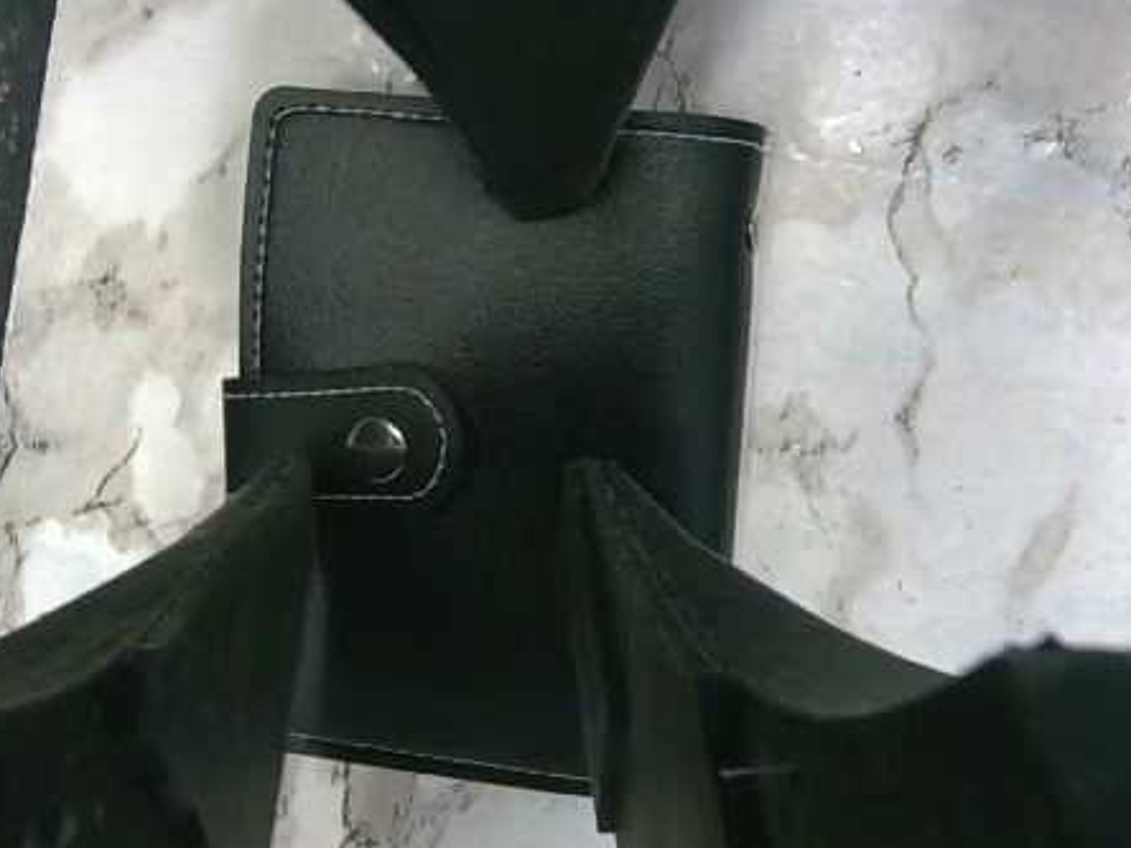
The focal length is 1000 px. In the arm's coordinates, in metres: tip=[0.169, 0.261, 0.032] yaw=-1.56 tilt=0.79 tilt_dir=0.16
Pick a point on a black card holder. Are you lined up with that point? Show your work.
Black card holder: pixel (441, 347)
Spot straight below the gripper: (442, 484)
Offset right in the image ~ -0.001 m
Offset up in the image ~ 0.020 m
Image right, in the arm's axes = (cos(yaw), sin(yaw)) = (cos(-1.56), sin(-1.56)) = (0.011, -1.000)
Image up, in the arm's axes = (-sin(yaw), cos(yaw)) = (1.000, 0.011)
Move = offset right * image right + offset up * image up = -0.001 * (0.011, -1.000) + 0.020 * (1.000, 0.011) = (0.020, 0.001) m
Goal = tip + move = (0.169, 0.261) + (0.020, 0.001) = (0.189, 0.262) m
Length of the move = sqrt(0.020**2 + 0.001**2) = 0.02002 m
Lined up (within 0.02 m)? 0.02002 >= 0.02, so no
